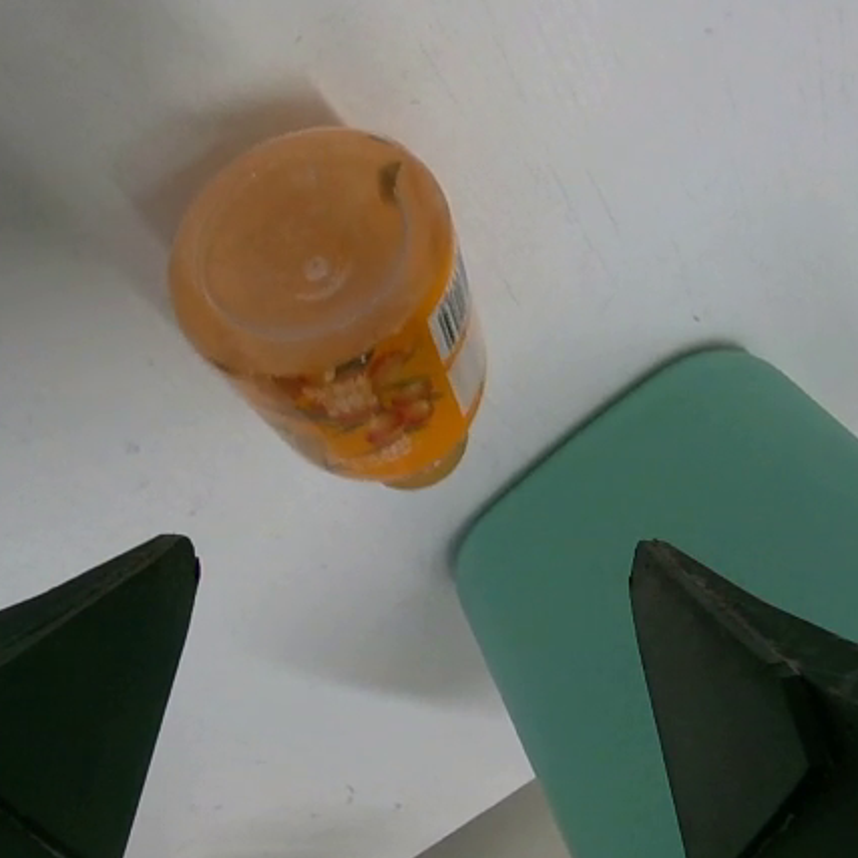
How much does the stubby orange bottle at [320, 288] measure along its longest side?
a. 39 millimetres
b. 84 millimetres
b.
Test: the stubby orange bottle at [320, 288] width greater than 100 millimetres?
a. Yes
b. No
b.
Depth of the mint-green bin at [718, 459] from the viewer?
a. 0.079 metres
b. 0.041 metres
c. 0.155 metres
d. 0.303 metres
d.
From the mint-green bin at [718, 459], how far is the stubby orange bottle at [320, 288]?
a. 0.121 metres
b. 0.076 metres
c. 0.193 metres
c.
